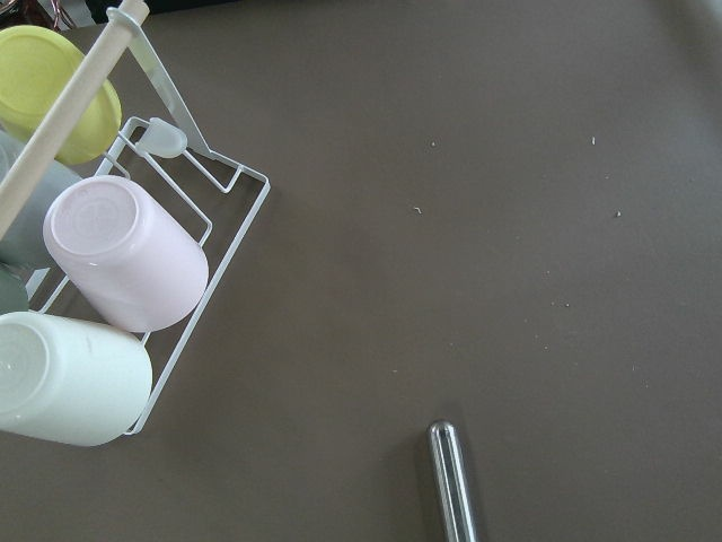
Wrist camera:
nearer the camera, the point at column 247, row 116 or the point at column 91, row 226:
the point at column 91, row 226
the point at column 599, row 54 z distance from camera:
49.8 cm
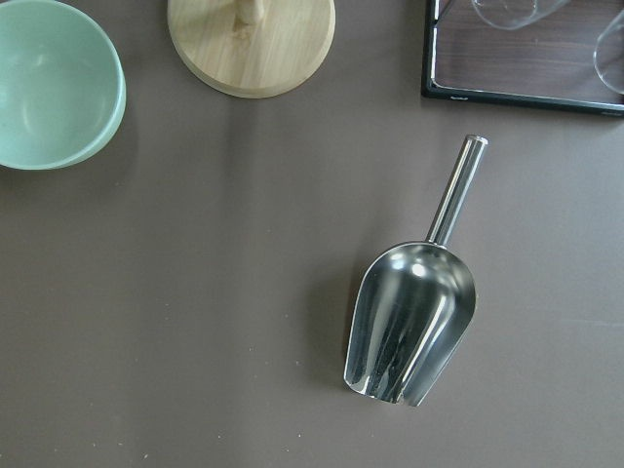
the point at column 547, row 24 z distance from camera:
42.3 cm
